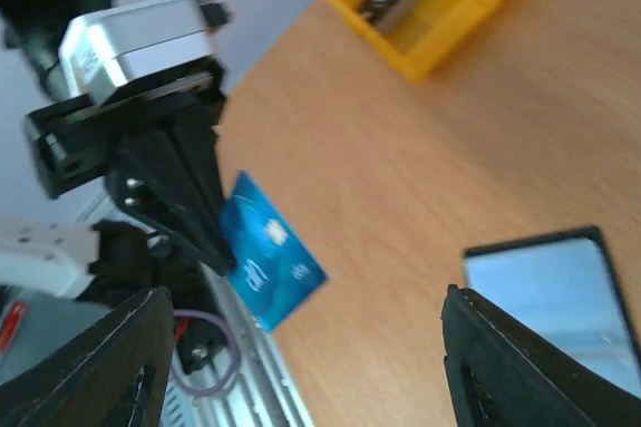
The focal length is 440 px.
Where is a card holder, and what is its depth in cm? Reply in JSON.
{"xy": [547, 299], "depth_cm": 32.4}
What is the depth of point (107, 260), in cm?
44.4
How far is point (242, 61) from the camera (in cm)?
76.0
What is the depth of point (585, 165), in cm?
35.7
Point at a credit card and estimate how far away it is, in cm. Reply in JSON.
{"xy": [271, 265], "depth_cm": 18.2}
